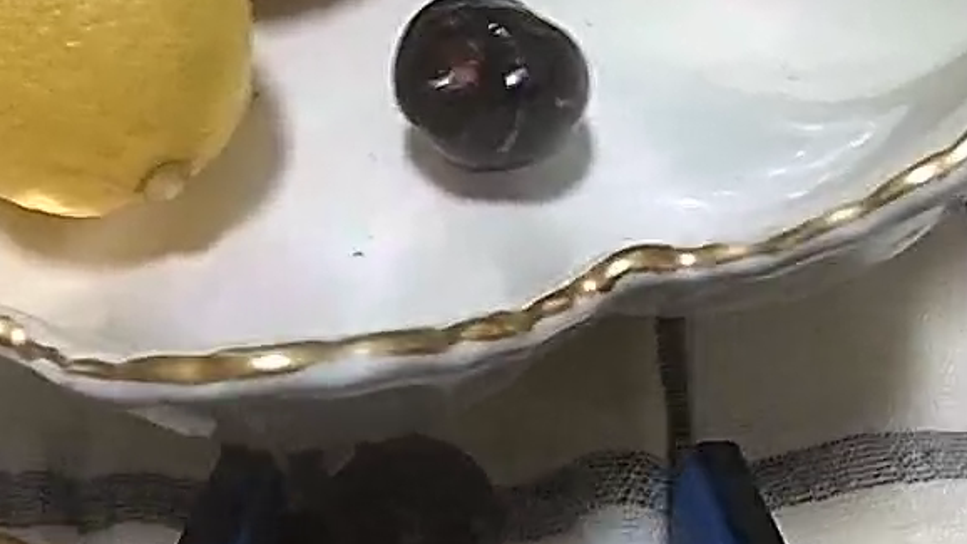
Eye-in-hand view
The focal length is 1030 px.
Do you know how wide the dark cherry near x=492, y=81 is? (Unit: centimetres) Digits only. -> 2.8
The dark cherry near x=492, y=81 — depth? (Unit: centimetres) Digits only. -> 14.4
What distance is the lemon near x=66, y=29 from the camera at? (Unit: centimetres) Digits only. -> 12.1
